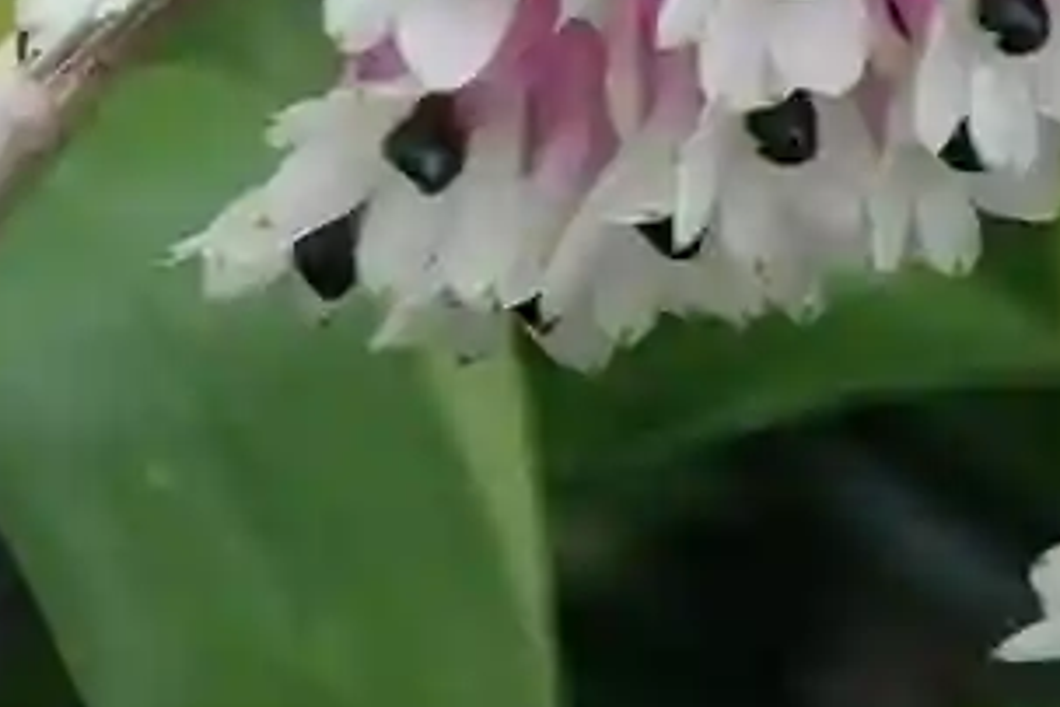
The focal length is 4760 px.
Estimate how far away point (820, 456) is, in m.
0.421
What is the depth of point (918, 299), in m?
0.364
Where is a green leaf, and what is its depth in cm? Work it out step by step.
Location: (799, 369)
Edge pixels: (547, 425), (1051, 320)
Span in the image = √((1051 - 547)² + (425 - 320)²) = 515 px
Real span ≈ 3.9 cm
Depth = focal length · real span / span in the image = 4760 · 3.9 / 515 = 36.0 cm
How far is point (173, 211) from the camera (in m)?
0.314
